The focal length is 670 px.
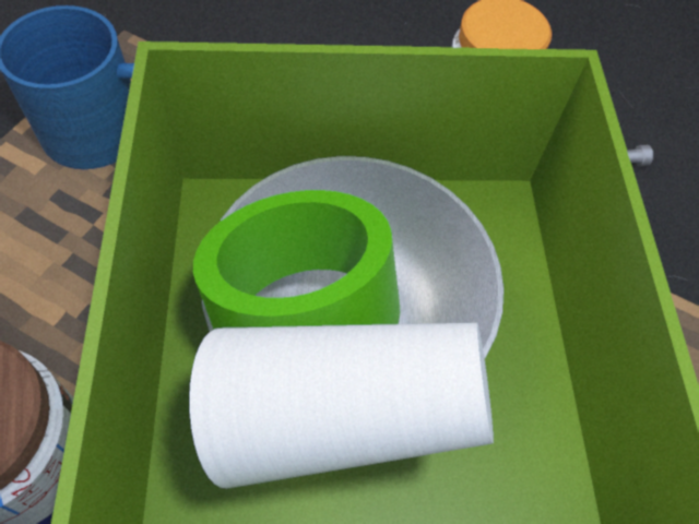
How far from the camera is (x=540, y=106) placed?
1.364 feet

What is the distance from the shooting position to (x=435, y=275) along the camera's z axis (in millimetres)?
423

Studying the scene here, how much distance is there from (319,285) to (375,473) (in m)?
0.121

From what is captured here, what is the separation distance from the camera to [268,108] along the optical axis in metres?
0.410

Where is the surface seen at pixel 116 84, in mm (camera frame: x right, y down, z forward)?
(-151, -115, 432)

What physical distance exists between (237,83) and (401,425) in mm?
234

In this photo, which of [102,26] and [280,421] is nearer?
[280,421]

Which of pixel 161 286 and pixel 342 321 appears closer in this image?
pixel 342 321

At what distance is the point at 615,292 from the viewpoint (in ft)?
1.143

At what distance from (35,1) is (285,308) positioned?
421 mm

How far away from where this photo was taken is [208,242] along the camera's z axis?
343 mm

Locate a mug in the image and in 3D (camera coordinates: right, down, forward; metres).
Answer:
[75, 107], at (-0.172, -0.097, 0.420)

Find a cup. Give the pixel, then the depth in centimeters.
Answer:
(334, 397), 25.1 centimeters

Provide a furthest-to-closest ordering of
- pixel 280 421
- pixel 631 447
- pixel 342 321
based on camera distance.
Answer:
pixel 631 447 > pixel 342 321 > pixel 280 421

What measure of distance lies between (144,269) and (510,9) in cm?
28.6

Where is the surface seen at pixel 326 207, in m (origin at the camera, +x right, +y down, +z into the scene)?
(-0.013, -0.029, 0.359)

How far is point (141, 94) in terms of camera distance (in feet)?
1.154

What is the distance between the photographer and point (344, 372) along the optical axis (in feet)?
0.830

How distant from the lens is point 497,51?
380 millimetres
